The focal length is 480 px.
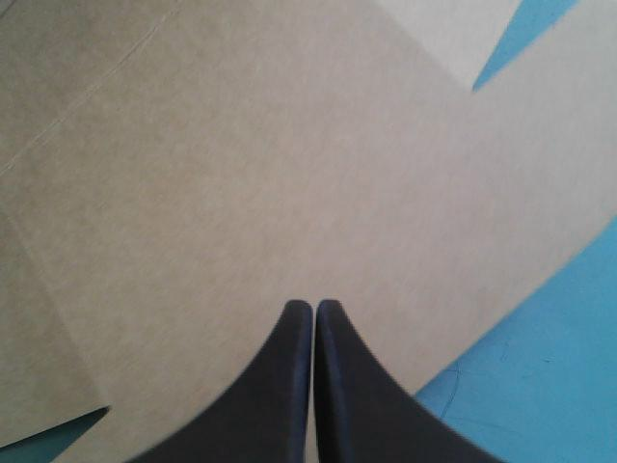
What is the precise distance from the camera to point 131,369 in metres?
0.305

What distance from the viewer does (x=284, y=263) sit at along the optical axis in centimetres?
32.0

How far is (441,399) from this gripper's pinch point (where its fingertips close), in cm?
21.0

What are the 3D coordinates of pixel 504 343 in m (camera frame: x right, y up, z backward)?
(0.128, -0.087, -0.311)

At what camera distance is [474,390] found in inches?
11.76

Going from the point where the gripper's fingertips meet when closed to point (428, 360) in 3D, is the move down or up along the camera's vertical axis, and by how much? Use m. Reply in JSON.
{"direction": "down", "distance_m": 0.064}

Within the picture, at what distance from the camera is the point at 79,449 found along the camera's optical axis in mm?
286

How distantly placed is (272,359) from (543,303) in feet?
0.945

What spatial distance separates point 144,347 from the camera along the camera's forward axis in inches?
12.16

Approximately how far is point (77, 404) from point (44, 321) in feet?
0.195

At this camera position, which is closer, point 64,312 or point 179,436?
point 179,436

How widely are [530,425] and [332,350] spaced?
25.8 cm

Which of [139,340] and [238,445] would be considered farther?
[139,340]

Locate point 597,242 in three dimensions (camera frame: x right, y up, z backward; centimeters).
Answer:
(20.5, -2.4, -34.1)

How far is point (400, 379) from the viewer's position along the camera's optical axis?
0.993 ft

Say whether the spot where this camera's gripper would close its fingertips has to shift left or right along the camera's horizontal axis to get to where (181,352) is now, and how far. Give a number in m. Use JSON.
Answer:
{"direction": "left", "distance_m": 0.082}

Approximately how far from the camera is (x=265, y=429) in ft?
0.219

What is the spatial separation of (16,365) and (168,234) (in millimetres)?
121

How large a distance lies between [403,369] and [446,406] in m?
0.032

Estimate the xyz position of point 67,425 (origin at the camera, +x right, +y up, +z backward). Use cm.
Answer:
(-14.6, -13.2, -29.2)

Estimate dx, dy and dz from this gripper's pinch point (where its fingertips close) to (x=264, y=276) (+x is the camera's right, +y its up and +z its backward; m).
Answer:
(-0.030, -0.013, -0.196)

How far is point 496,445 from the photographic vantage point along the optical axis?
0.936 feet

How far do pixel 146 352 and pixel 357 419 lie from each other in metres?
0.269

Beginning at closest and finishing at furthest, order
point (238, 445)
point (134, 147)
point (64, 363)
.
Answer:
point (238, 445)
point (64, 363)
point (134, 147)

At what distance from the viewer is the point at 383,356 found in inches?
11.84

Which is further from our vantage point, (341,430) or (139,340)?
(139,340)

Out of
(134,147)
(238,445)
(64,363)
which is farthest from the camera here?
(134,147)
